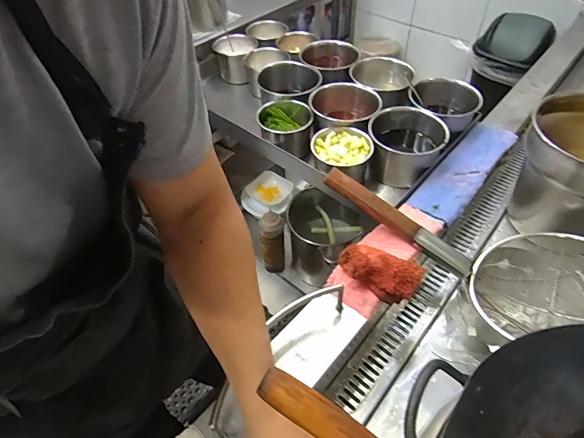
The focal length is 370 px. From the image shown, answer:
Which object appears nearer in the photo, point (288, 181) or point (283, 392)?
point (283, 392)

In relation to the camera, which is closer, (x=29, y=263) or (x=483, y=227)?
(x=29, y=263)

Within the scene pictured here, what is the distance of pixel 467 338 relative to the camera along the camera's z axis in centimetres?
59.1

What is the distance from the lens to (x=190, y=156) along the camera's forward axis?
1.048 feet

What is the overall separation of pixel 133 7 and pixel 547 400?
1.607 ft

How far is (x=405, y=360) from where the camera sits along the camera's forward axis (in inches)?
22.72

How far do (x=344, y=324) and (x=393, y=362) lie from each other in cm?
11.2

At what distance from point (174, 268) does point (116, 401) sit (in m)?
0.334

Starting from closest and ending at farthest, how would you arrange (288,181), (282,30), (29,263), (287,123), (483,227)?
(29,263)
(483,227)
(287,123)
(282,30)
(288,181)

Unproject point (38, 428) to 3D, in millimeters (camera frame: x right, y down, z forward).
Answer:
(-330, 274, 496)

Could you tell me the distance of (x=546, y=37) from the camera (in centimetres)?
174.3

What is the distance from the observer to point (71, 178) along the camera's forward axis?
0.775 ft

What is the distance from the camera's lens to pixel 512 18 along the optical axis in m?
1.799

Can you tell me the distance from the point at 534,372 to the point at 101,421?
58.3 centimetres

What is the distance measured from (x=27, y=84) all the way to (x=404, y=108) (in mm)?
736

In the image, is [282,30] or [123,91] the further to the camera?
[282,30]

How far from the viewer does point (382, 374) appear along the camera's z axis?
0.563 m

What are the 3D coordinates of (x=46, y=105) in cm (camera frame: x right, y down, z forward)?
(-13.0, -6.0, 20.1)

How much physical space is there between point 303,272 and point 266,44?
71.8 cm

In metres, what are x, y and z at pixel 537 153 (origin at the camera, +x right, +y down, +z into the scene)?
(0.424, -0.114, 0.624)

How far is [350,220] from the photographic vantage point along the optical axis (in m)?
1.266

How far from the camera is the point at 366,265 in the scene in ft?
1.796

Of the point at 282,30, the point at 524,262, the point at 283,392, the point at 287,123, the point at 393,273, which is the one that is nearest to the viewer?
the point at 283,392
